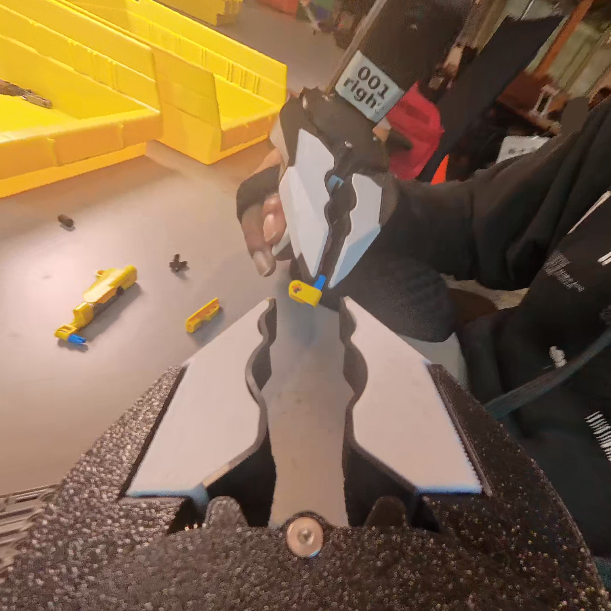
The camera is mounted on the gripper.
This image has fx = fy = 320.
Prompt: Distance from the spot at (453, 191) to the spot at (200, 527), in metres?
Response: Straight line: 0.432 m.

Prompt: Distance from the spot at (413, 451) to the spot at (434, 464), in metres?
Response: Straight line: 0.005 m.

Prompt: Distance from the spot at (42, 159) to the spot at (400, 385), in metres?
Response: Straight line: 0.336 m.

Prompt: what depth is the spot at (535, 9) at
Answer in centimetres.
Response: Somewhere near 473.2 cm.

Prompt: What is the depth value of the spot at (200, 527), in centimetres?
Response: I'd estimate 6.1 cm.

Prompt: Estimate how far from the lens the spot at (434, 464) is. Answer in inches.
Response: 2.5 in.

